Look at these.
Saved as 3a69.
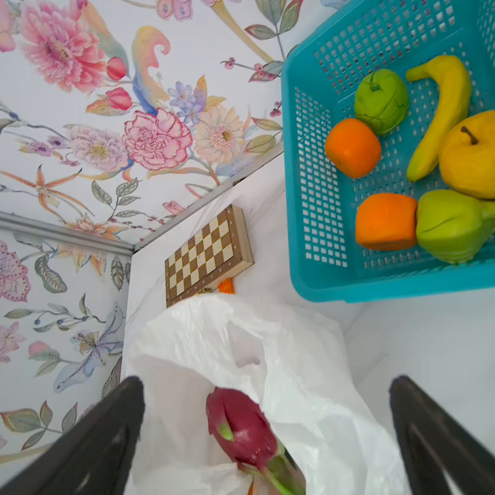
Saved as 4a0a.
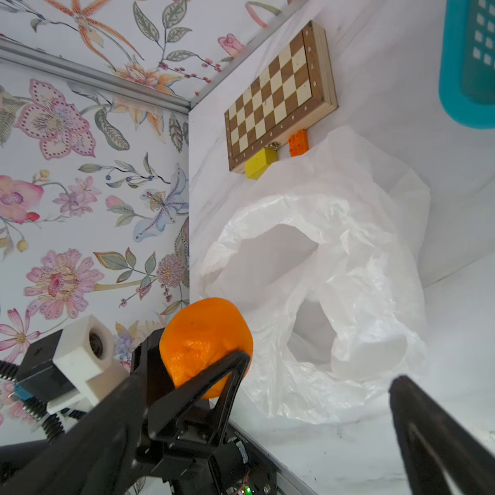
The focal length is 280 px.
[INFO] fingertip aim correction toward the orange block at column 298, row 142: 6.1 centimetres to the right; 1.3 centimetres up.
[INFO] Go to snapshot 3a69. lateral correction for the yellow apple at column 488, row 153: 20.6 centimetres to the right.
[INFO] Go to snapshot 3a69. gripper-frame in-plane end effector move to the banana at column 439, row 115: 20.8 centimetres to the right; 5.8 centimetres up.
